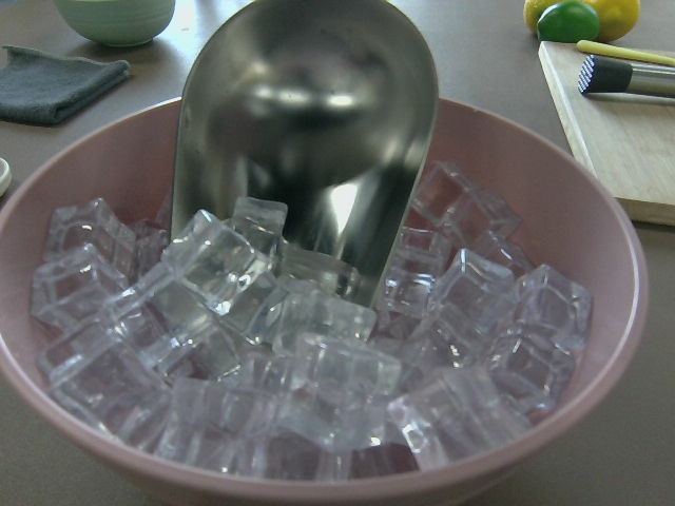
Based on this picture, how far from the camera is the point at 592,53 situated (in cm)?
52.6

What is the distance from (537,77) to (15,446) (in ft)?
1.759

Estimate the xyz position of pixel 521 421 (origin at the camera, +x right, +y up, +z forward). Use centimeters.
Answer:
(4.7, -4.2, 12.6)

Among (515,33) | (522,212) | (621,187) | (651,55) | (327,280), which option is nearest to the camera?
(327,280)

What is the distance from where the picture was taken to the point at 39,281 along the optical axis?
0.536 ft

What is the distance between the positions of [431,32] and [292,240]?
540 millimetres

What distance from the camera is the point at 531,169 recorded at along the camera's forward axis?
20.4cm

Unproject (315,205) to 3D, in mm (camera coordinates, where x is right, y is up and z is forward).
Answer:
(-9, 20, 191)

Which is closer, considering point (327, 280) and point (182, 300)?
point (182, 300)

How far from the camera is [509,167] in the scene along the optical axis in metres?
0.212

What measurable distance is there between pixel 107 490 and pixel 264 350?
0.091m

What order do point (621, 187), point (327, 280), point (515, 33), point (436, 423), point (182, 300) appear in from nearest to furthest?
point (436, 423), point (182, 300), point (327, 280), point (621, 187), point (515, 33)

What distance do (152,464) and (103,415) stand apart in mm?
38

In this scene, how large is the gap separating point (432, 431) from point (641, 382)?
15.7 centimetres

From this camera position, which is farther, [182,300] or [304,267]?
[304,267]

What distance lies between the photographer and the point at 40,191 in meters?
0.176

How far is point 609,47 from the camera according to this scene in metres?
0.521

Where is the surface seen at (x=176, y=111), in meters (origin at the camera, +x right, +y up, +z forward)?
(-0.072, 0.065, 0.220)

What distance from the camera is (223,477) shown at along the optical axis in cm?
9.8

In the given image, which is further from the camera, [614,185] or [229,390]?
[614,185]

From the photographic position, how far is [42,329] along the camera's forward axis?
0.154 m

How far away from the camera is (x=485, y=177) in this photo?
0.729 ft

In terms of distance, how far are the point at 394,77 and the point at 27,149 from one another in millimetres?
324
